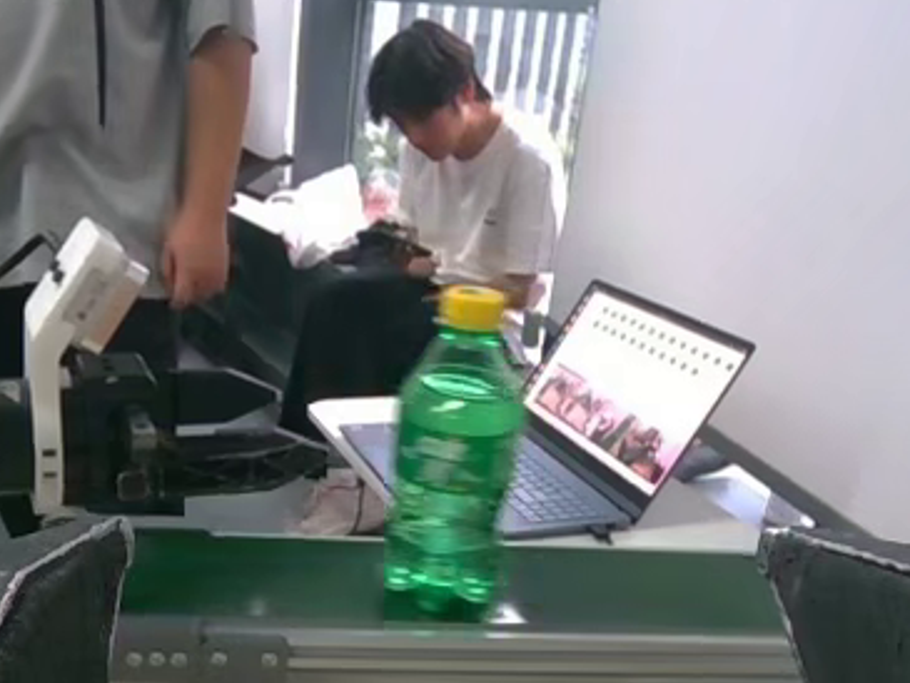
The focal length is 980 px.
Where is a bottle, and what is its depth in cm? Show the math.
Location: (450, 459)
Endpoints: (440, 619), (473, 284)
Span in the image = √((473 − 440)² + (619 − 284)²) = 337 px
Physical span ≈ 16.7 cm
Depth = focal length × physical span / span in the image = 980 × 16.7 / 337 = 48.6 cm
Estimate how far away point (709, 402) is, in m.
1.097
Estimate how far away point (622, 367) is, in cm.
120.8
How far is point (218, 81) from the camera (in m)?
1.062
